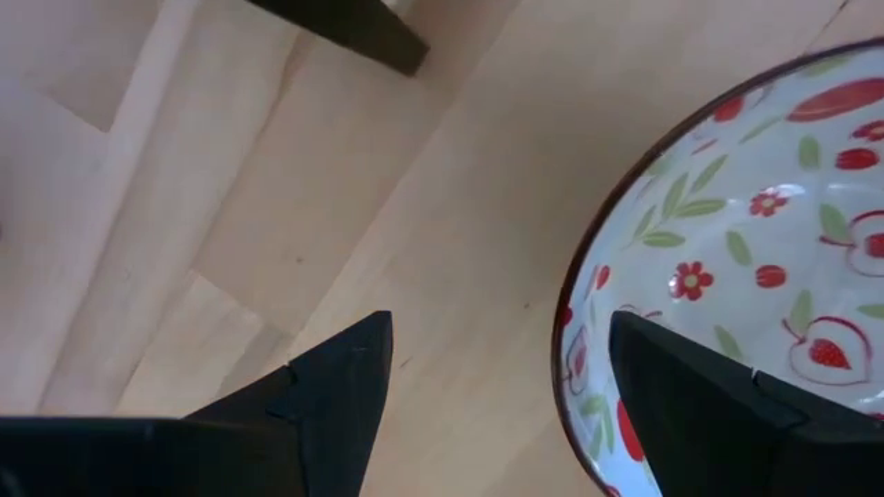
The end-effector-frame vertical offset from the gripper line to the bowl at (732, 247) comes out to 10 mm up.
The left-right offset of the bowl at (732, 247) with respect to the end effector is 78 mm right.
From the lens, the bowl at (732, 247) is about 136 mm away.
